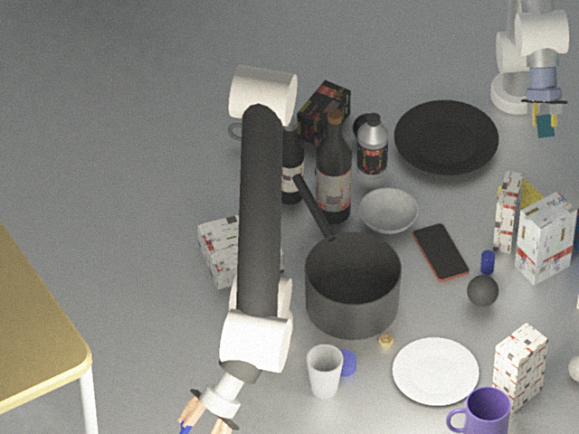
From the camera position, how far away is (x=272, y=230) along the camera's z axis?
4293 mm

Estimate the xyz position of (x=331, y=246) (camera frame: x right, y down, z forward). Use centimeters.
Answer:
(8.8, 6.1, 490.4)

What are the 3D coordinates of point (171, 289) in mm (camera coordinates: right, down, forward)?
(-248, 153, 4936)

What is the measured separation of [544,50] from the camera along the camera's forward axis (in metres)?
4.929

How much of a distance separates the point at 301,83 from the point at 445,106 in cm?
33.5

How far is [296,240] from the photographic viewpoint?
16.499ft

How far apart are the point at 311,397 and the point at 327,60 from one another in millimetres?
975

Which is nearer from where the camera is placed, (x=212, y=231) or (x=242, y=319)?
(x=242, y=319)

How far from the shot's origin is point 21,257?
172.76 inches

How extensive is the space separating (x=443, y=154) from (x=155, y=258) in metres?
0.694

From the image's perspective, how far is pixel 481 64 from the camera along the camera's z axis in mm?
5386

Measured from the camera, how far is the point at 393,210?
5.081m

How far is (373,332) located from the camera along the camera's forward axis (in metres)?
4.839

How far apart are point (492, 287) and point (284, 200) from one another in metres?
0.520

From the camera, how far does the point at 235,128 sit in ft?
17.227

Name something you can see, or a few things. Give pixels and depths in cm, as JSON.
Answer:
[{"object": "box", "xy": [545, 238], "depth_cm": 484.3}, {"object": "phone", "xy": [441, 252], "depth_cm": 499.3}]

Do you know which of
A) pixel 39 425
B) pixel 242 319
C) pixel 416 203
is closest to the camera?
pixel 242 319

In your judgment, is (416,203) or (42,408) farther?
(416,203)
